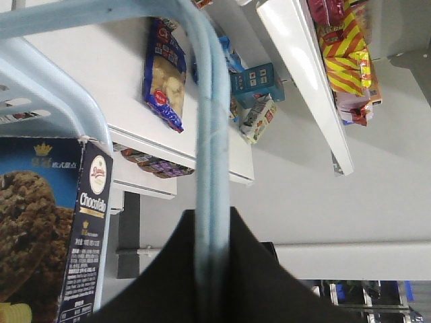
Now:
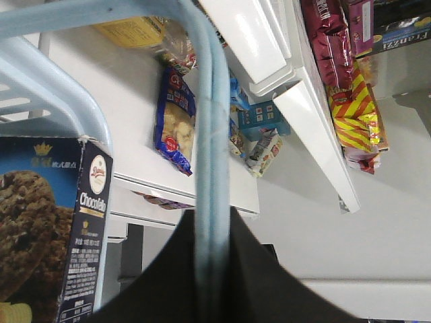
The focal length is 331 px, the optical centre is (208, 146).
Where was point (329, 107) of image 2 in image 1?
[320, 48]
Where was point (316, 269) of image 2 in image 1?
[311, 233]
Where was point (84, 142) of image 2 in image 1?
moved
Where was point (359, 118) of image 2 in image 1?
[350, 55]
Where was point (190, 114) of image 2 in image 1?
[180, 70]
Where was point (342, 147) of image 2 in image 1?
[334, 94]
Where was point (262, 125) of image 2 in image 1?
[256, 90]
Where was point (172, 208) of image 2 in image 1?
[166, 176]
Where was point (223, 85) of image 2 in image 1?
moved
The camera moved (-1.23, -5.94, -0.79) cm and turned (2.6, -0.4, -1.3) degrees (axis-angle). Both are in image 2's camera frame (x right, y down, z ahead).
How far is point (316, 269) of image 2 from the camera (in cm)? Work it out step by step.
Same point in image 1: (311, 233)
Lens distortion: small
Corrected for the turn = (311, 233) rotated by (-2.6, 0.4, 1.3) degrees = (313, 252)
Shift in y = 252 - 269 = -17 px
Pixels from centre = 252 - 146 = 106 px
Depth = (focal length * move down - pixels from centre * move ahead) / shift = (331 * (-5.94) - 106 * (-0.79)) / (-17) = (-1966.14 - (-83.74)) / (-17) = -1882.4 / (-17) = 110.7 cm
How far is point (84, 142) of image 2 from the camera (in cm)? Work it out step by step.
Same point in image 1: it moved, so can't triangulate
Depth ≈ 20.5 cm
